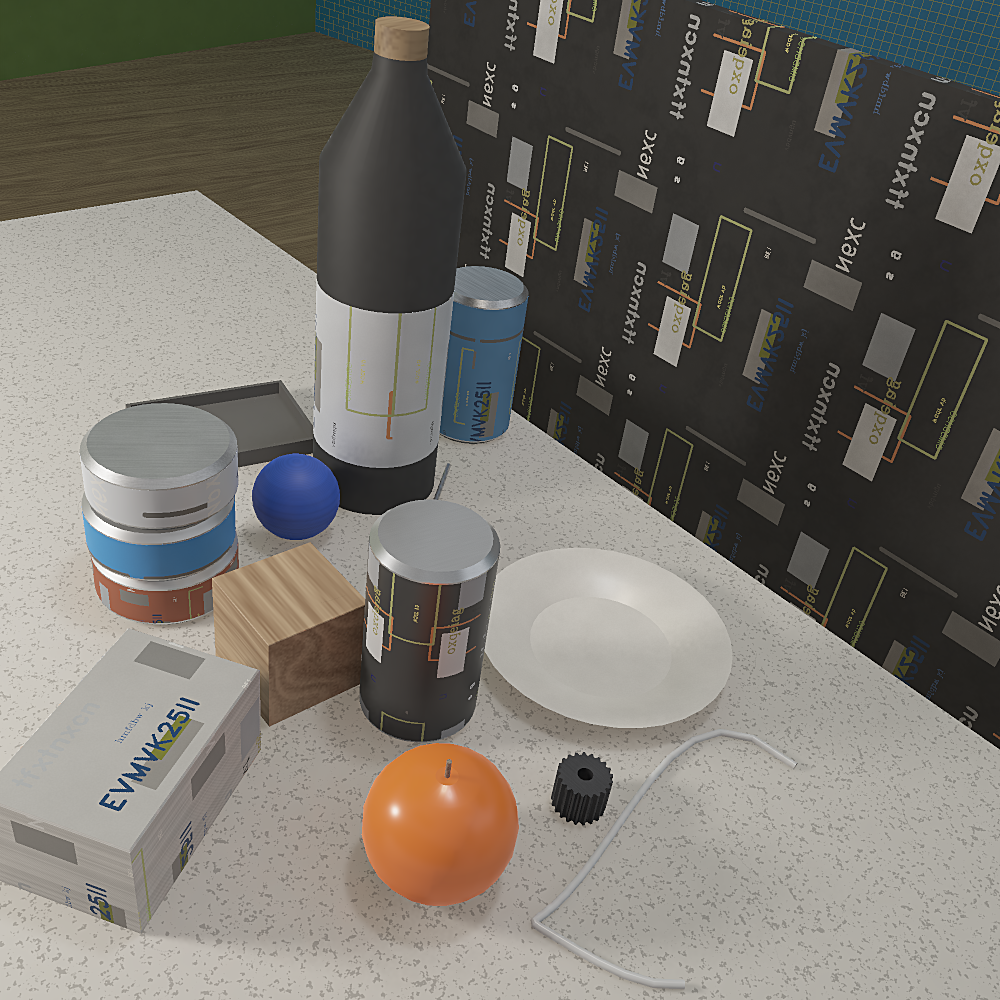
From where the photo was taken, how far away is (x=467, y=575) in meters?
0.513

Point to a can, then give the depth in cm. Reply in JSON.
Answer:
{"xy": [426, 618], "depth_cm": 52.1}

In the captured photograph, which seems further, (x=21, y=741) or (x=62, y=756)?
(x=21, y=741)

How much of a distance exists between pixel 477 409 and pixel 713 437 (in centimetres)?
41.9

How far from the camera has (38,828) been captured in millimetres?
448

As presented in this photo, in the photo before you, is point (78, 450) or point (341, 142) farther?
point (78, 450)

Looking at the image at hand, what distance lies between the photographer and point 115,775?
46.6 cm

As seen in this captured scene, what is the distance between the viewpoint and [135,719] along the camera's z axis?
0.492 metres

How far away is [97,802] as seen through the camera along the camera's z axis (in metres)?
0.454

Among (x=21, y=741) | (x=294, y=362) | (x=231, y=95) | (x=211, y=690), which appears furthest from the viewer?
(x=231, y=95)

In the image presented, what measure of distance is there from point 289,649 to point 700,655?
0.250m

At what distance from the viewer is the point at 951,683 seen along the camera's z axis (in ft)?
3.327

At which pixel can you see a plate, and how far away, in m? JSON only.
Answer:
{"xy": [606, 638], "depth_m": 0.659}

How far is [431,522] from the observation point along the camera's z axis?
53.9 centimetres

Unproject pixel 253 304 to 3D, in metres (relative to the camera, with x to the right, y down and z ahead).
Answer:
(-0.225, -0.178, 0.967)

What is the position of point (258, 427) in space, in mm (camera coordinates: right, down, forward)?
(-182, -55, 802)

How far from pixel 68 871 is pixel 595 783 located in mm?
250

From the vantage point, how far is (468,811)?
46.9cm

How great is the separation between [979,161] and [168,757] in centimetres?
74.8
